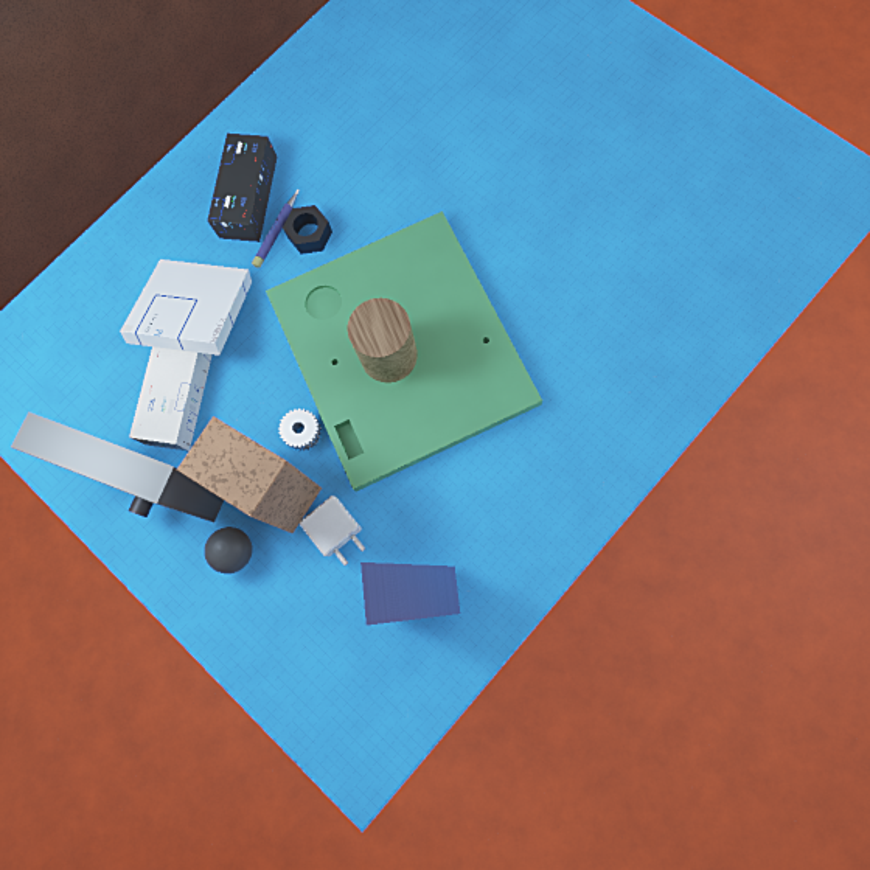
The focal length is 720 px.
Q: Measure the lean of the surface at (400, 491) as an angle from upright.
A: 90°
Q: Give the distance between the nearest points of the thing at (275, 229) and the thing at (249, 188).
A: 0.006m
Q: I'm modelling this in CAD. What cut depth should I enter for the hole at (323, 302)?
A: 0.005m
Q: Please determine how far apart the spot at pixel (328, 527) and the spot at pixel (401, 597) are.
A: 0.128m
